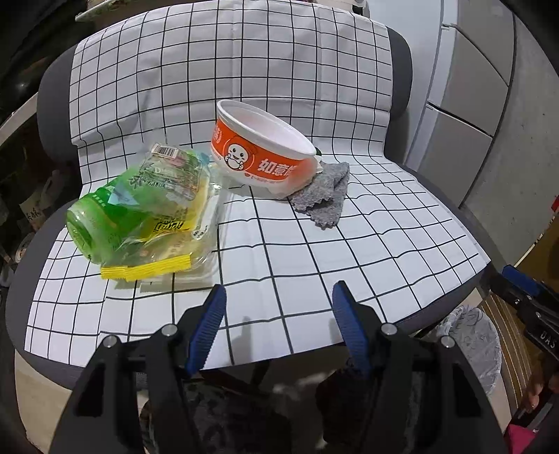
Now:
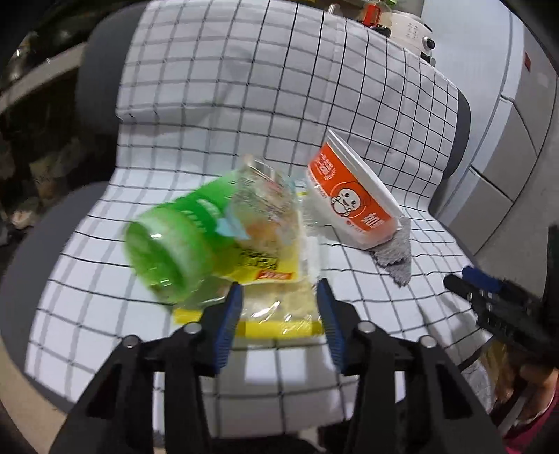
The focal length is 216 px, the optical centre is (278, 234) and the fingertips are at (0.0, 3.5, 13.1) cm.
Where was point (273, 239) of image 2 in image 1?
[165, 202]
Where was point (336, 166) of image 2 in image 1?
[221, 129]
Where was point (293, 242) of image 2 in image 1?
[193, 203]
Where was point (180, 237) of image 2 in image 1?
[89, 215]
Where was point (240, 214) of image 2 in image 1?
[133, 188]
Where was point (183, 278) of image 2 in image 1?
[93, 241]
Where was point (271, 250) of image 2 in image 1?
[169, 212]
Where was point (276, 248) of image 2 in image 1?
[175, 210]
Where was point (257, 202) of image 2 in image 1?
[153, 177]
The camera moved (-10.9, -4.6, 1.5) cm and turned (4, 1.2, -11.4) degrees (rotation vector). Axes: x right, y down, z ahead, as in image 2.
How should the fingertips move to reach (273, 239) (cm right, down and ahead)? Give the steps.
In image 1: (165, 202)
Lens distortion: too large to triangulate
Depth by eye ≈ 18.4 cm
Right of the camera = (x − centre x) × depth ÷ focal length = (273 − 278) × 18.4 ÷ 216 = -0.4 cm
Down from the camera = (y − centre y) × depth ÷ focal length = (239 − 234) × 18.4 ÷ 216 = 0.4 cm
From the fingertips = (right, down, depth) − fingertips = (-0.4, 0.4, 18.4) − (0.0, 3.5, 13.1) = (-0.4, -3.1, 5.3) cm
Between the fingers? no
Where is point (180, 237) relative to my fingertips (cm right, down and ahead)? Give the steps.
In image 1: (89, 215)
Lens distortion: too large to triangulate
Depth by eye ≈ 11.7 cm
Right of the camera ≈ -5.7 cm
Down from the camera ≈ 0.2 cm
From the fingertips = (right, down, depth) − fingertips = (-5.7, 0.2, 11.7) − (0.0, 3.5, 13.1) = (-5.7, -3.3, -1.4) cm
Between the fingers? no
